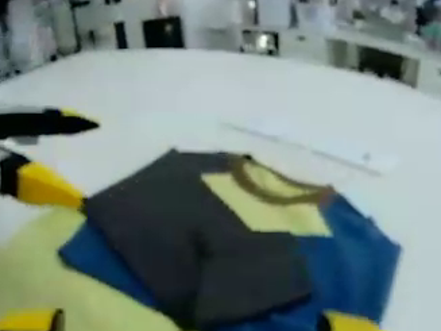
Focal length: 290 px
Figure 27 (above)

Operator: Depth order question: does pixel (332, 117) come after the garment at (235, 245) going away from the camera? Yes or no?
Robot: yes
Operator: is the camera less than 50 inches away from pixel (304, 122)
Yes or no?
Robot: yes
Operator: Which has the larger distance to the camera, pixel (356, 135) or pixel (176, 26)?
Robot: pixel (176, 26)
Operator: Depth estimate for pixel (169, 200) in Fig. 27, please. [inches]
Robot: approx. 12 inches
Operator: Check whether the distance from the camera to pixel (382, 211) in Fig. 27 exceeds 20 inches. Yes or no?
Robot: no
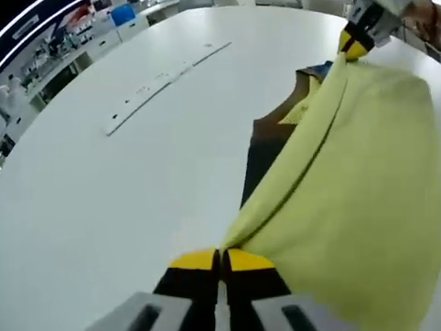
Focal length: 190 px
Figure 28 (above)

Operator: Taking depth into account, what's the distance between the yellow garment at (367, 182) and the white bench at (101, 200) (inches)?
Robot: approx. 10 inches
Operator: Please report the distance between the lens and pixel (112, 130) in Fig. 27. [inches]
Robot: approx. 20 inches
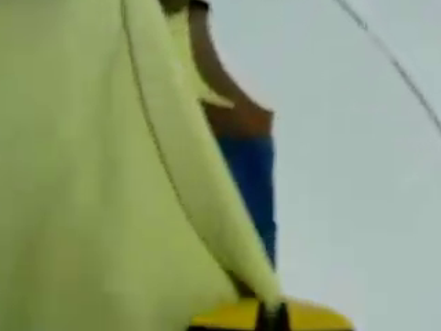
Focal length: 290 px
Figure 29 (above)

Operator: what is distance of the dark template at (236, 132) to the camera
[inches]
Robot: approx. 6 inches
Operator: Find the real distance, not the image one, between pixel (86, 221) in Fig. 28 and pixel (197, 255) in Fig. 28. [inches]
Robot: approx. 6 inches
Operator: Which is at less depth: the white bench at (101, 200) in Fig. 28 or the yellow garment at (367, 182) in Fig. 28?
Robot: the yellow garment
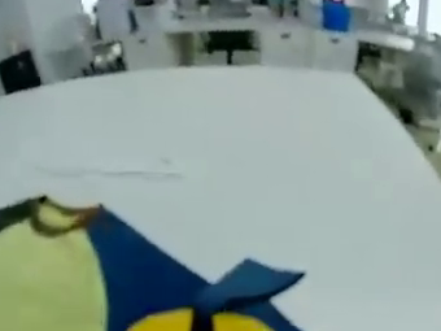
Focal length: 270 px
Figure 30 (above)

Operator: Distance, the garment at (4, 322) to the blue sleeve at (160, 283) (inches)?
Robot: approx. 8 inches
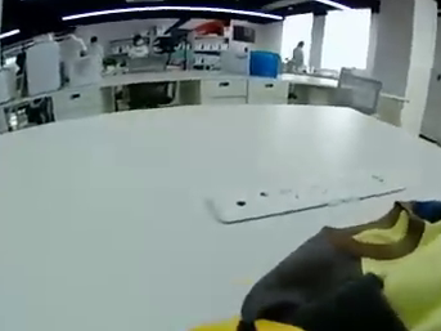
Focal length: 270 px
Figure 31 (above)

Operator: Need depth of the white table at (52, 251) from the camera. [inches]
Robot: approx. 8 inches
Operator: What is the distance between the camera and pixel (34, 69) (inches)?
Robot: approx. 64 inches
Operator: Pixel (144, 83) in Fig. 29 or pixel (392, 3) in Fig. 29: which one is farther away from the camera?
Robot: pixel (392, 3) in Fig. 29
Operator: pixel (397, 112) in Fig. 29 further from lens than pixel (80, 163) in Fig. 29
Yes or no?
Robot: yes
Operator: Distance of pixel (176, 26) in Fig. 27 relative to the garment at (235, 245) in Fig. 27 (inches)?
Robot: approx. 105 inches
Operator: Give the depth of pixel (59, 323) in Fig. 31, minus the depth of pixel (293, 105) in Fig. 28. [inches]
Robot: -2 inches
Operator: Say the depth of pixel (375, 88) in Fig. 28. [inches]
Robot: approx. 7 inches
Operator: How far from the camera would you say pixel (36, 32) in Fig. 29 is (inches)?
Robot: approx. 6 inches
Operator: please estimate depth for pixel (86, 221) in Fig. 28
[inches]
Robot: approx. 7 inches
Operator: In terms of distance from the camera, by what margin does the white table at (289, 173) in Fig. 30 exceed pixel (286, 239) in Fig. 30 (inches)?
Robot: approx. 4 inches
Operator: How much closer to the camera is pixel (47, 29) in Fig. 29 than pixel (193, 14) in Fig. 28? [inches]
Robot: 19 inches
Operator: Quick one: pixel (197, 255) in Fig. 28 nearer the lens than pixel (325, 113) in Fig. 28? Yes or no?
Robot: yes
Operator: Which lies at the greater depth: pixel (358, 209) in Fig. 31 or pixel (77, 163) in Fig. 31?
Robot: pixel (77, 163) in Fig. 31
